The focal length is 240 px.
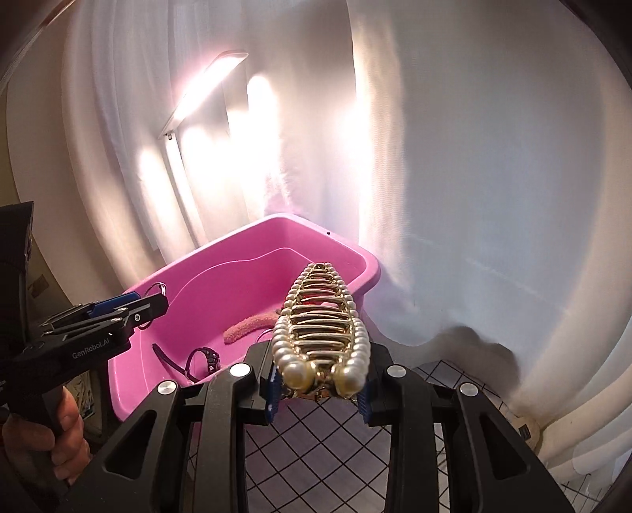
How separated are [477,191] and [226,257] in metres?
0.383

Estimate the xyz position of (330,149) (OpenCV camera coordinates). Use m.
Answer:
(0.019, -0.183, 0.343)

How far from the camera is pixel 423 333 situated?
307mm

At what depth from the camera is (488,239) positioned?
226 millimetres

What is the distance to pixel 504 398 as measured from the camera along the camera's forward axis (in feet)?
0.850

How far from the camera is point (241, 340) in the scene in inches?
17.07

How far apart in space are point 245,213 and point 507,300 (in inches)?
23.70

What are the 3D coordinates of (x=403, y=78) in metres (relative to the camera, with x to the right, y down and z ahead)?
(0.068, -0.151, 0.140)

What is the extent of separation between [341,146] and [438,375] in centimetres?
39.0

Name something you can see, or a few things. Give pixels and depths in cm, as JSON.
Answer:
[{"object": "black-and-white grid cloth", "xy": [327, 446], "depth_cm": 27.4}, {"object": "tub", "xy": [221, 245], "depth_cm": 38.8}]

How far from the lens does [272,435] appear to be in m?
0.291

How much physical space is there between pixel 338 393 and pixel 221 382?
0.038 metres

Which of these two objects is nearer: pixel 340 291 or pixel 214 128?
pixel 340 291

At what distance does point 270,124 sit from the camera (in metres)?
0.314

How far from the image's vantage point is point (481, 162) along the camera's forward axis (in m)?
0.182

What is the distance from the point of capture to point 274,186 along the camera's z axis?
384 mm

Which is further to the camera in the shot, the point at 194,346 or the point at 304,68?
the point at 194,346

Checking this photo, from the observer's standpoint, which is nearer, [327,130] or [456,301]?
[456,301]
